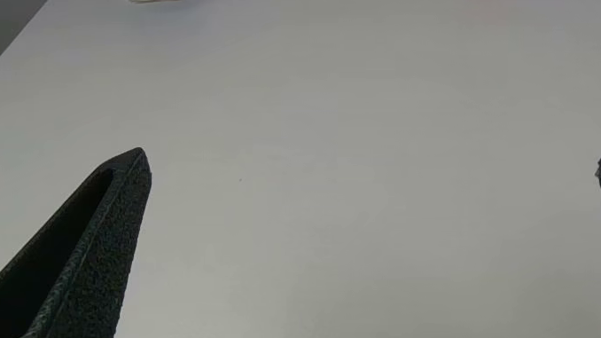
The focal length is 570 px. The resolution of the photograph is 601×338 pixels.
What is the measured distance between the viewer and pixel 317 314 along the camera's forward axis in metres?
0.248

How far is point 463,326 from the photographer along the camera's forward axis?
0.764ft

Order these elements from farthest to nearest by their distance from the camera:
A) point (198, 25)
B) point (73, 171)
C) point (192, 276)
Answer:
point (198, 25) > point (73, 171) > point (192, 276)

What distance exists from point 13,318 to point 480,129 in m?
0.292

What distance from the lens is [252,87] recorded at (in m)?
0.398

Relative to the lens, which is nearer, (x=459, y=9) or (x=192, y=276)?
(x=192, y=276)

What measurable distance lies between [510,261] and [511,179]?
0.057 metres

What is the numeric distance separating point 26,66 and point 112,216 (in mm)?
418

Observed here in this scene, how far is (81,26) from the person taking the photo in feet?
1.690

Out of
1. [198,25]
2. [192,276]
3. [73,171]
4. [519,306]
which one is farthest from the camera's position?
[198,25]

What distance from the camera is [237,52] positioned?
1.436 ft

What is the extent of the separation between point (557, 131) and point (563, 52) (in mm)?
92

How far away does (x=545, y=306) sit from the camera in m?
0.235

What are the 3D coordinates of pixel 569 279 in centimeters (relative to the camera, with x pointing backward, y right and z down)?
(-24.3, 11.8, 4.9)

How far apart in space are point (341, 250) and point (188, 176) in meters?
0.108

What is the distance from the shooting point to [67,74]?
1.467ft

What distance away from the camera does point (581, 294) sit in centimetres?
23.7

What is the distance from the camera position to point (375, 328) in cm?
23.9

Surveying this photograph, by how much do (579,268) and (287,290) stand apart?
0.431ft

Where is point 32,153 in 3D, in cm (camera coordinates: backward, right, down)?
(-37.3, -17.0, -1.0)

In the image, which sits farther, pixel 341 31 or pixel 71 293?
pixel 341 31

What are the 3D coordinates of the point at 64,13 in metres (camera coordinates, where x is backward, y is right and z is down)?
(-0.542, -0.217, -0.143)

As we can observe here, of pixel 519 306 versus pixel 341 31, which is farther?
pixel 341 31
